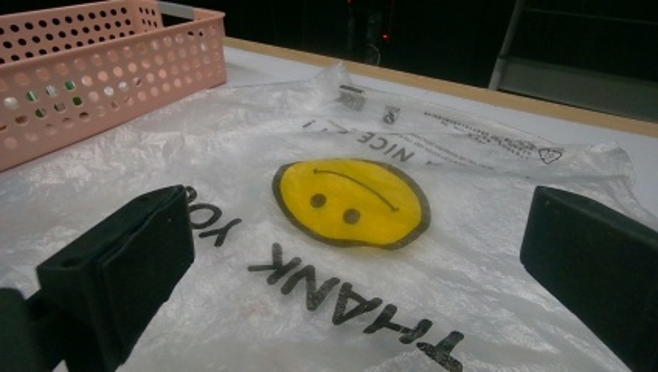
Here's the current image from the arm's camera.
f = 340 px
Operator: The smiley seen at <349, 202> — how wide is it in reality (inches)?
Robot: approx. 4.3 inches
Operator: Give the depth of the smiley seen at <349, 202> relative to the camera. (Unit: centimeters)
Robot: approx. 24.2 centimeters
